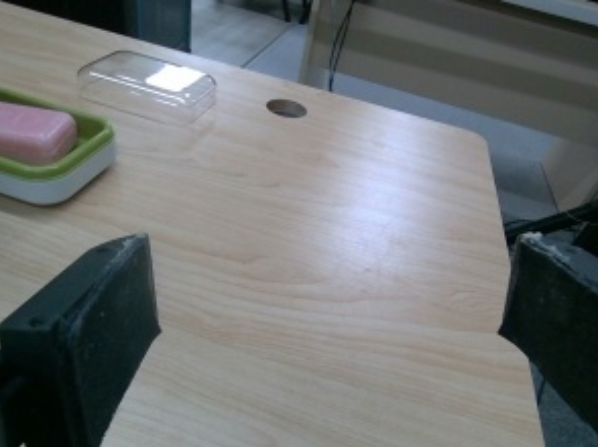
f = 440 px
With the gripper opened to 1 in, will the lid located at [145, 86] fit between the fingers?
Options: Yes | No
No

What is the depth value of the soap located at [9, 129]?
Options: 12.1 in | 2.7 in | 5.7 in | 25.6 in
12.1 in

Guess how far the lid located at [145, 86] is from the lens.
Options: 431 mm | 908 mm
431 mm

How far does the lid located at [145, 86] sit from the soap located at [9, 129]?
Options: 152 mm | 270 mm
152 mm

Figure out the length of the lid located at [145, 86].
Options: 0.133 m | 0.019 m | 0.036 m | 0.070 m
0.133 m

